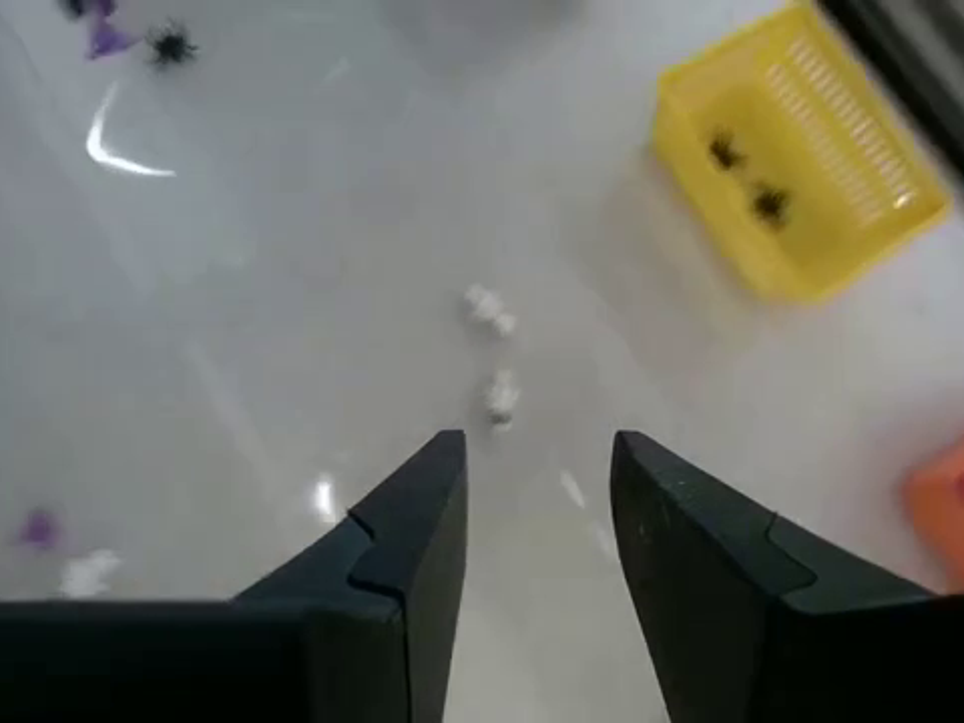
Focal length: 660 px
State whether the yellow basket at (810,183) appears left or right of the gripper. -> Right
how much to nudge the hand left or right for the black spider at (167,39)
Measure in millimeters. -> Left 207 mm
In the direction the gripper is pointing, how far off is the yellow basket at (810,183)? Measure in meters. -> Approximately 0.330 m
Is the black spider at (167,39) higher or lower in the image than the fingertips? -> Higher
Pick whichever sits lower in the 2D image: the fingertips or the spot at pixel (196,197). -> The fingertips
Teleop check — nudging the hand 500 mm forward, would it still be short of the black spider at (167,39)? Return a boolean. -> False
